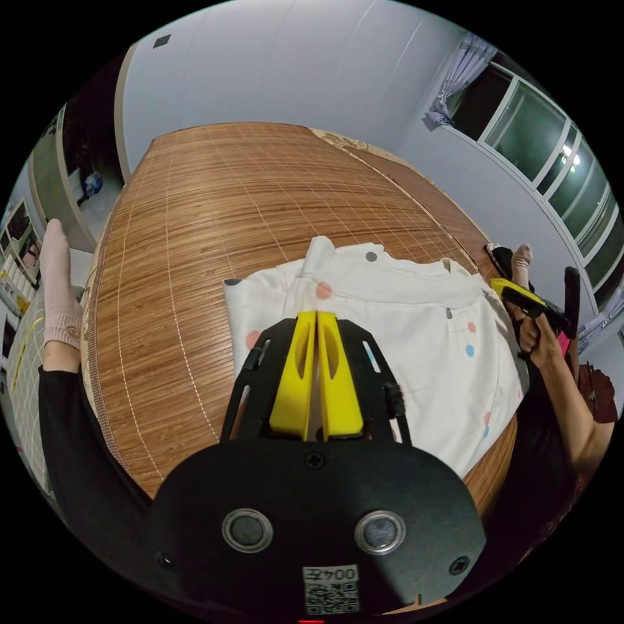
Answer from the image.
Depth reading at the point at (277, 207)? It's 33.8cm away.
Is the point at (206, 321) less than 40cm away from where the picture was taken? Reply YES or NO. YES
Depth ordering question: the point at (287, 262) in front of the point at (181, 300) relative to the camera? Reply YES or NO. NO
What's the depth of the point at (202, 370) in this frame? Roughly 17.7cm.
camera to the point at (297, 250) distance pls The camera is 29.6cm from the point at (297, 250).
Looking at this photo, what's the depth of the point at (455, 409)? Close to 21.3cm.
